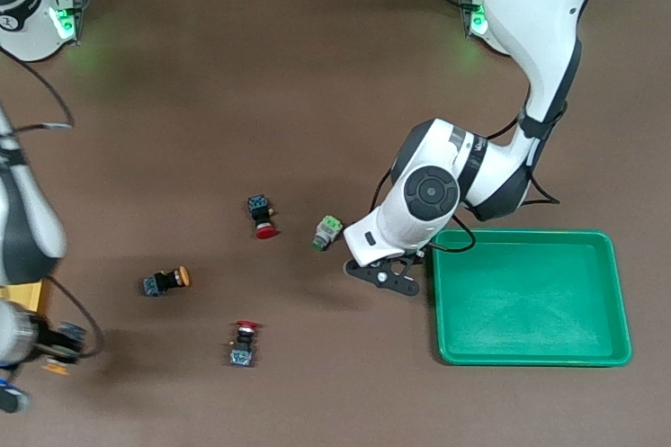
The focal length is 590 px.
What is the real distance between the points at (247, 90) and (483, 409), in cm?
76.9
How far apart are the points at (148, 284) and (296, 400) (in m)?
0.339
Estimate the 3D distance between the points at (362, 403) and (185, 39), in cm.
84.6
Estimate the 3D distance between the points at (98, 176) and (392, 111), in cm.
62.0
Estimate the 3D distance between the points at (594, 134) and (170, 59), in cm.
90.2
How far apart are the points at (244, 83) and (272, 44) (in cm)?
11.5
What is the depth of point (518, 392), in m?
1.021
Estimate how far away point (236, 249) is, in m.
1.118
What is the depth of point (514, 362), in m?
1.021
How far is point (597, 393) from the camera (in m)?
1.020
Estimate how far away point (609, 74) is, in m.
1.248
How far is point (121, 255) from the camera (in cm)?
112.8
